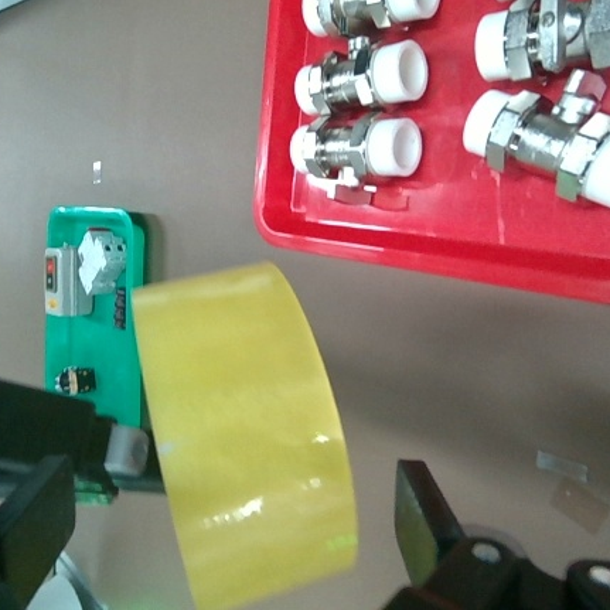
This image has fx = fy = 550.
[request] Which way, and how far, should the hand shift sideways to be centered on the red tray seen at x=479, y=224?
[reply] From here, 0.155 m right.
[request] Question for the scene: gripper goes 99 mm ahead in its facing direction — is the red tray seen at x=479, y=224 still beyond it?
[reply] Yes.
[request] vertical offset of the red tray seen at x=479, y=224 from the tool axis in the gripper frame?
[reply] Move 0.068 m up.
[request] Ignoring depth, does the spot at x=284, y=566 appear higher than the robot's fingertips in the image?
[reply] No.
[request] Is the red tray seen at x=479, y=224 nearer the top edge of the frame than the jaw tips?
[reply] Yes.
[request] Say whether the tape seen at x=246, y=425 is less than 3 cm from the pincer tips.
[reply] Yes.
